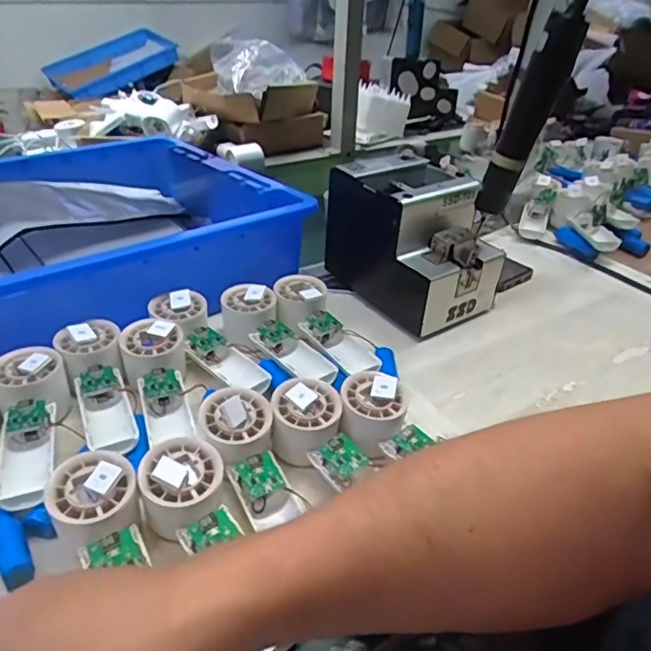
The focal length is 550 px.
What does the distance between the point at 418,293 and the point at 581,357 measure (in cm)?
18.8

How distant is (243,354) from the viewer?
543 mm

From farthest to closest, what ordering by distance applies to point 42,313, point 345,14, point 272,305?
point 345,14
point 272,305
point 42,313

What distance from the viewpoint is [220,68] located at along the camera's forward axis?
1238mm

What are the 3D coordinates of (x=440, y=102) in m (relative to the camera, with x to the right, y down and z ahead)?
(0.294, -0.570, 1.410)

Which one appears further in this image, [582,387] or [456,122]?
[456,122]

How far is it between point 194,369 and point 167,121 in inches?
25.58

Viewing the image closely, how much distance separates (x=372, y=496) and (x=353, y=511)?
0.01m

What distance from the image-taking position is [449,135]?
131.8 cm

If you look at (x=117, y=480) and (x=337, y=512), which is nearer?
(x=337, y=512)

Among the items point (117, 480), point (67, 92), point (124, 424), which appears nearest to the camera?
point (117, 480)

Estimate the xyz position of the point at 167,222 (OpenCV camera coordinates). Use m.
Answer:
(-0.229, -0.149, 0.797)

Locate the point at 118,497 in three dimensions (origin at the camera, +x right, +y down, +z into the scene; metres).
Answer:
(-0.141, 0.118, 0.377)

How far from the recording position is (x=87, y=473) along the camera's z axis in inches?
14.97

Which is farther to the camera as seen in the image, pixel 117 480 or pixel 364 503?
pixel 117 480

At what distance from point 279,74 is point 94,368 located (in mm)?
966

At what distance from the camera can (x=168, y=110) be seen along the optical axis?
1.02 metres

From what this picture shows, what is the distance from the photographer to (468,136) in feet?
4.01

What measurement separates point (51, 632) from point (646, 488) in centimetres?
26.3

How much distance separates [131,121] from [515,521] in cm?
100.0

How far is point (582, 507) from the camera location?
24.6 centimetres

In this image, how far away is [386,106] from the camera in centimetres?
127.4

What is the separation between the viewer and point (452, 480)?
0.26 metres
